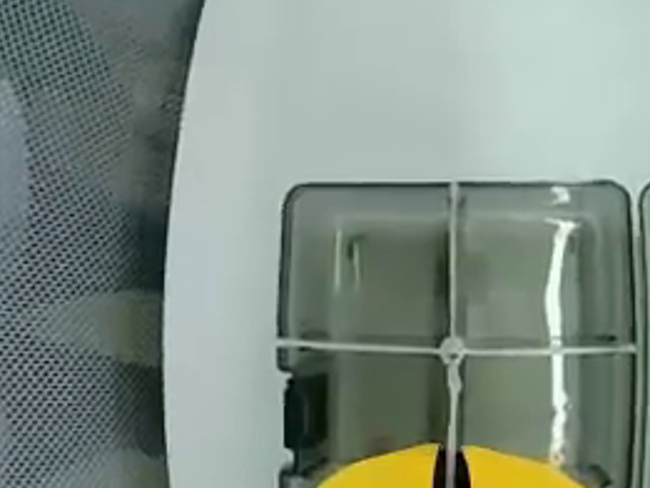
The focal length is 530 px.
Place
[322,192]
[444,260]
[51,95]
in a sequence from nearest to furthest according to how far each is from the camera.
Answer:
[322,192], [444,260], [51,95]

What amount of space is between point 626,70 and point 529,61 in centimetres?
4.4

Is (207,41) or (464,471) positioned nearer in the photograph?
(464,471)

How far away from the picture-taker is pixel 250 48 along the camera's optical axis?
24.6cm

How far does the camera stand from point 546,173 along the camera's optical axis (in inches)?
7.73

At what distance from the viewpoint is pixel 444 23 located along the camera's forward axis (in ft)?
0.72

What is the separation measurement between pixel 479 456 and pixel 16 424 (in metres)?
0.22

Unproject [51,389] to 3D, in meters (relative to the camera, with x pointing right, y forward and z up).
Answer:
(-0.140, 0.231, -0.072)

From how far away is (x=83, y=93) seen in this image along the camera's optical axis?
240mm

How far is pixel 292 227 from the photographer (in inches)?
7.00

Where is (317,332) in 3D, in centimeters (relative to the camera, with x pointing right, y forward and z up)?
(-0.3, 20.8, -3.5)

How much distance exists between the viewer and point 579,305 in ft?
0.58

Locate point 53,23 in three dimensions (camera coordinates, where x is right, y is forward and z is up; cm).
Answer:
(-14.0, 21.9, 10.3)

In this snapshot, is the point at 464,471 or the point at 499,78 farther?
the point at 499,78

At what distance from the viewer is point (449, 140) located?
0.688 ft

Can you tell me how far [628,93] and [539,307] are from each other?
10.2 centimetres

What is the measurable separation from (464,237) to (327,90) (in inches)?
3.61

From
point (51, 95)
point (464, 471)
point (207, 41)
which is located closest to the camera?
point (464, 471)

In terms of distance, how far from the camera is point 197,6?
27.3cm

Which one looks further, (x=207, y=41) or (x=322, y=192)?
(x=207, y=41)

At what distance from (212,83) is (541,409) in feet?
0.69

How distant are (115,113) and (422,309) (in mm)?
183

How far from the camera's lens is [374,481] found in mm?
93
